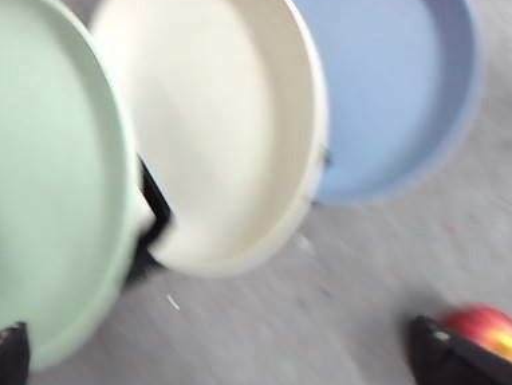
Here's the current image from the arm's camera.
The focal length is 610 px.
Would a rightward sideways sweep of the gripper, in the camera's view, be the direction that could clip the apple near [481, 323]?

yes

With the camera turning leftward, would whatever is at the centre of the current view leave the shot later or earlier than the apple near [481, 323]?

later

